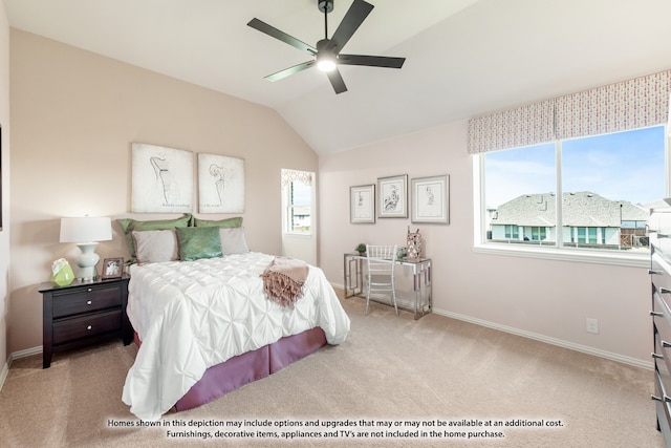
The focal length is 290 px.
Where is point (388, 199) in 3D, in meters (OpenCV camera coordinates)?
(0.79, -0.36, 4.33)

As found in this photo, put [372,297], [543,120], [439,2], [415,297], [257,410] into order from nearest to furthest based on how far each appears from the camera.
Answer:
[257,410] < [439,2] < [543,120] < [415,297] < [372,297]

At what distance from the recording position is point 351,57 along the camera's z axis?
2.28 metres

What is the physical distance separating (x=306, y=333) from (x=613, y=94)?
338 centimetres

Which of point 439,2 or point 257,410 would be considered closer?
point 257,410

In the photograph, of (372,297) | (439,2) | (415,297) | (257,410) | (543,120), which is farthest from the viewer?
(372,297)

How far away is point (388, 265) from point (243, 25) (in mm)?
3338

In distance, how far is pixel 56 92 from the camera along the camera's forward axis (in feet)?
9.57

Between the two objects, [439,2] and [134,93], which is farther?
[134,93]

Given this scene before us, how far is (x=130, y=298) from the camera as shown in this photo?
2.78 meters

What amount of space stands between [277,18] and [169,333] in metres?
2.64

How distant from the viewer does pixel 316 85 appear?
3.91 meters

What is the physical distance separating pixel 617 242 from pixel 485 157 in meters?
1.50

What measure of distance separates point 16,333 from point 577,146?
566 centimetres

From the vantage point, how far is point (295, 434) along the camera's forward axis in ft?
5.64

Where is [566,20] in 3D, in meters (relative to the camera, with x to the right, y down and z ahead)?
(1.80, -1.58, 2.25)

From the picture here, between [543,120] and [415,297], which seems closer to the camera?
[543,120]

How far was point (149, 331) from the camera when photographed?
1819mm

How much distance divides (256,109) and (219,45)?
152cm

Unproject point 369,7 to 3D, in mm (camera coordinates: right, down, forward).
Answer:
(210, -1329, 1783)

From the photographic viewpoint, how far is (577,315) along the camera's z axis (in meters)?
2.74

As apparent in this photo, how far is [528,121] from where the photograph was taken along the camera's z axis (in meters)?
2.98

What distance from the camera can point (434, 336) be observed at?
308 centimetres
